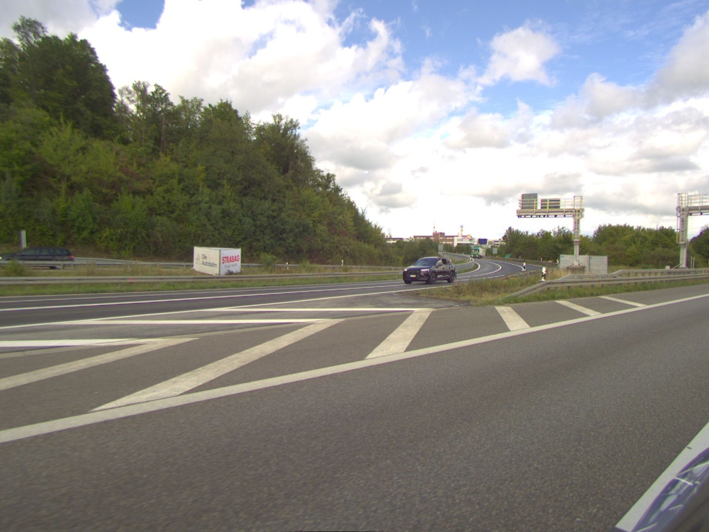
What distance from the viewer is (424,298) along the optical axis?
1754 centimetres

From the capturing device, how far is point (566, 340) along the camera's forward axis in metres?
8.63

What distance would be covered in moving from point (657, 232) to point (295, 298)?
80380mm

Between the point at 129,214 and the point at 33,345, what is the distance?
38.0 meters

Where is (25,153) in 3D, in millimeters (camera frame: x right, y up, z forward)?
(-28562, 9365, 36825)

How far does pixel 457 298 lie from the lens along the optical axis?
18.2m

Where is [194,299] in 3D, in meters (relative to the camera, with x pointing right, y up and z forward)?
(-6.15, -1.21, 16.60)

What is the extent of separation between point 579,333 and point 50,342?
1046cm

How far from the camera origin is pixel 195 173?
51.4 meters

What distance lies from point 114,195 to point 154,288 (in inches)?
1033

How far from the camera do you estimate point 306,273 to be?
36.1 metres

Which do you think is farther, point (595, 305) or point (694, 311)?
point (595, 305)

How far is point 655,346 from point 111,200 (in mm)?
47351

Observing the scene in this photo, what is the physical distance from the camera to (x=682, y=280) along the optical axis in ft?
105

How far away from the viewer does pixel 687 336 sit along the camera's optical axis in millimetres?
9206

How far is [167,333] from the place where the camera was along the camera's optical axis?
351 inches

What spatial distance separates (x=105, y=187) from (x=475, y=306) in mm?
41156

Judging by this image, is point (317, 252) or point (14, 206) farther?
point (317, 252)

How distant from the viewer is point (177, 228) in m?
46.0

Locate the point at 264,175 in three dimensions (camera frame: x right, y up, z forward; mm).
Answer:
(-12675, 12241, 60996)

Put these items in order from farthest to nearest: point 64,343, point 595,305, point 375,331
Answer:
point 595,305 > point 375,331 > point 64,343

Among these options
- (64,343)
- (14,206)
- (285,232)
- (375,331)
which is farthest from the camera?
(285,232)

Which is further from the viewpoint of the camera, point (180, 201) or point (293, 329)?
point (180, 201)
